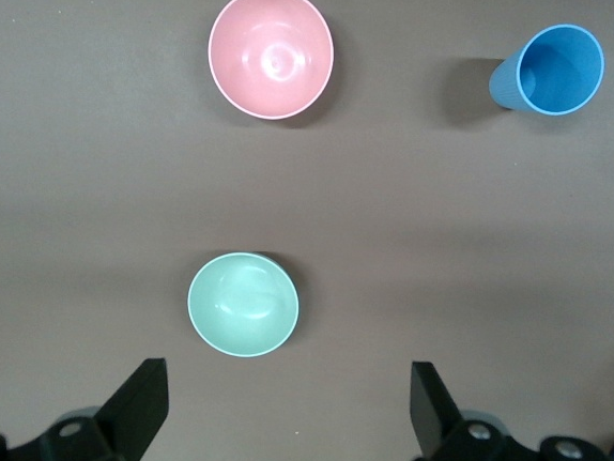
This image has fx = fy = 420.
In the frame, is the blue cup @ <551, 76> to the right or to the left of the pink bowl @ <271, 51>?
right

Would the green bowl @ <243, 301> be narrow enough for fingers opened to 0.07 metres? (Y/N)
N

Horizontal position check: is the green bowl @ <243, 301> right or left of the blue cup in the image?
left

